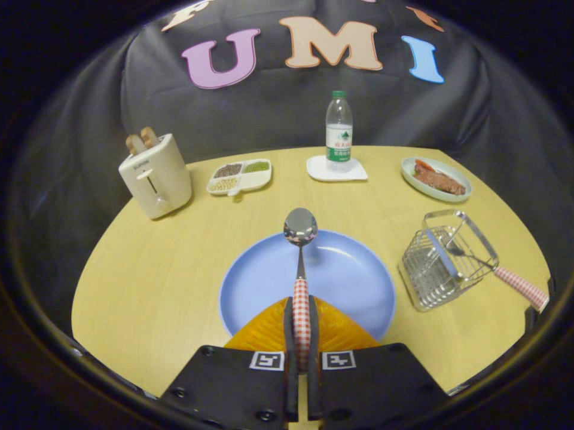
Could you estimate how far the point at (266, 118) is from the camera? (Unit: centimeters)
58.0cm

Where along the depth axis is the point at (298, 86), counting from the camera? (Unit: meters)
0.496m

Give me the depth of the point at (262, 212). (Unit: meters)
0.353m

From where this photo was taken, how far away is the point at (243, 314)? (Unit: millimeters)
193mm

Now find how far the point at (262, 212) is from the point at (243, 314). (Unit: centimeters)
20.9cm

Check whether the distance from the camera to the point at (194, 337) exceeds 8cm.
yes

